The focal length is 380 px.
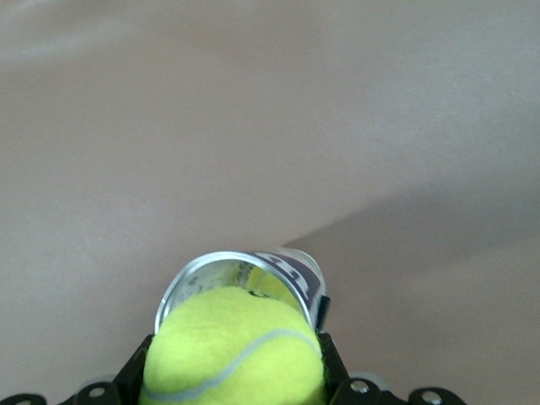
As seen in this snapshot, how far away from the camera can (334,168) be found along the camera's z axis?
1.199 feet

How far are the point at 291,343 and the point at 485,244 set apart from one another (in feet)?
1.008

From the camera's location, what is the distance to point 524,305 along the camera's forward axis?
1.154 ft

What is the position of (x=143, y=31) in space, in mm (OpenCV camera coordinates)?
(-129, -174, 379)

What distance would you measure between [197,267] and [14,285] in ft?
1.163

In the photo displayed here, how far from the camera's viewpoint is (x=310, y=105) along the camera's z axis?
1.198 feet

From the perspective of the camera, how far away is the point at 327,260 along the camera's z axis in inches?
14.54

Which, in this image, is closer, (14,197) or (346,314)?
(346,314)

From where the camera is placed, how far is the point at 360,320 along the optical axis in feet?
1.208

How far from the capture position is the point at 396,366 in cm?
36.6

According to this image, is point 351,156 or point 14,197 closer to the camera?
point 351,156

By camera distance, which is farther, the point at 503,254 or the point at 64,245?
the point at 64,245

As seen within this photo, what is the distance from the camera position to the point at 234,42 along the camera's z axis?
0.370m

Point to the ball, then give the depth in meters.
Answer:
(232, 370), 0.104 meters

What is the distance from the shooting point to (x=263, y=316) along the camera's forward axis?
0.122 metres

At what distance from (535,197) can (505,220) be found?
3.3cm

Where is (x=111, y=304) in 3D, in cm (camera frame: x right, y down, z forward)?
(-17.0, 11.0, 39.4)

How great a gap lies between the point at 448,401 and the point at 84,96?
41.1 centimetres
